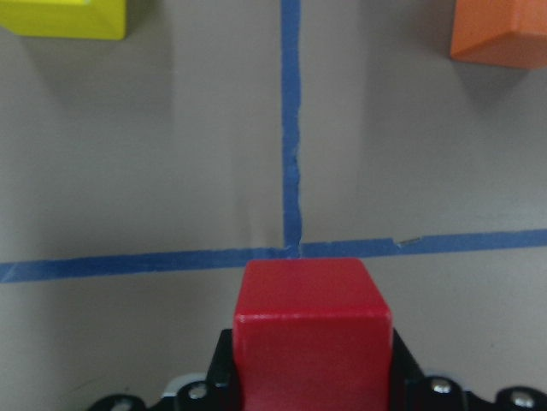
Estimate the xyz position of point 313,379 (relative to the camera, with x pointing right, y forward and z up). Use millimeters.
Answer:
(12, 125, -54)

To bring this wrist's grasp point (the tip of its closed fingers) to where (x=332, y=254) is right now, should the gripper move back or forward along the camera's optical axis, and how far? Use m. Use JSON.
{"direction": "forward", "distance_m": 0.049}

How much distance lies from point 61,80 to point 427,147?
0.184 m

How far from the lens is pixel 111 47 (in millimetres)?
185

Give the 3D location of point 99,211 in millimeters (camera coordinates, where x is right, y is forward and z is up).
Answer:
(-86, 193, -2)

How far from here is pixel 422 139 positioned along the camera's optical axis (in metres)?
0.208

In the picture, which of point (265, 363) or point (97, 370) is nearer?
point (265, 363)

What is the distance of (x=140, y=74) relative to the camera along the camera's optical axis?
7.40 inches

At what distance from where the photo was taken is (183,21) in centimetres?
18.7

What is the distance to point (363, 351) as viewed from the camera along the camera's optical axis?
0.407 feet

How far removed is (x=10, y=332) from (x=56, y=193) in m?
0.073

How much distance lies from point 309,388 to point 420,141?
139 mm

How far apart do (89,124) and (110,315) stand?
0.311 ft

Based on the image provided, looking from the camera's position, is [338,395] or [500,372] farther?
[500,372]

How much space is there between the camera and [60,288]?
7.70 inches

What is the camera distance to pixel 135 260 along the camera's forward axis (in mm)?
198

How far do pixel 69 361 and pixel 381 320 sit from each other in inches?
6.43

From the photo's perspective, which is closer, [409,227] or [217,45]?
[217,45]

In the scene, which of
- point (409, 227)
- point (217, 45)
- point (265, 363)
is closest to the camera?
point (265, 363)

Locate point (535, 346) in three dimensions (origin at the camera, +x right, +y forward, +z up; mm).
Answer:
(152, 231, -81)

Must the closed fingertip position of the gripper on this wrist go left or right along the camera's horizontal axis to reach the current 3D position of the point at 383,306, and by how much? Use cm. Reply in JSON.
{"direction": "right", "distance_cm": 2.1}

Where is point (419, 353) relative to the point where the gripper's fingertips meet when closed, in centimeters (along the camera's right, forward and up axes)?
(6.8, 6.2, -2.4)

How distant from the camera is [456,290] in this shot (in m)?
0.221

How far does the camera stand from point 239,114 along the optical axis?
196 millimetres

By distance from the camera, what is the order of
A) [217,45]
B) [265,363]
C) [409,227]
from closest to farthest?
1. [265,363]
2. [217,45]
3. [409,227]

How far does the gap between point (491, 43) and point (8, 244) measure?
241mm

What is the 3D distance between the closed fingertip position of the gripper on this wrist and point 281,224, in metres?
0.066
